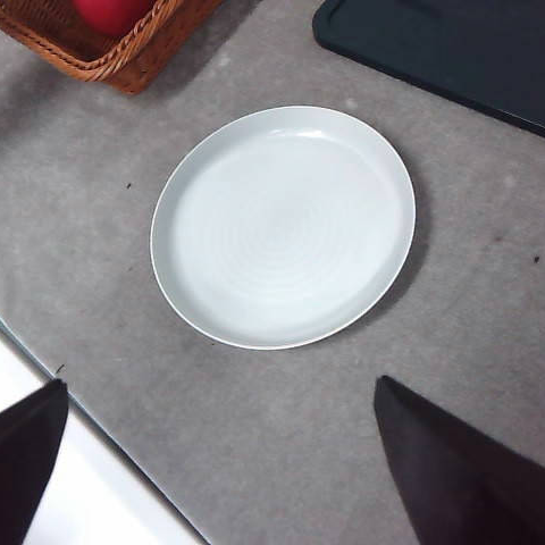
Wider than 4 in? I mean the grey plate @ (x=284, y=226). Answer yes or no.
Yes.
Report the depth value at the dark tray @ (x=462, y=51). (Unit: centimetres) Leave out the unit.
37
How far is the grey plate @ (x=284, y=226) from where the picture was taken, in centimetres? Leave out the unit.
37
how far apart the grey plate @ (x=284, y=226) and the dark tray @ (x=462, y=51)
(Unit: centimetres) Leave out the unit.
18
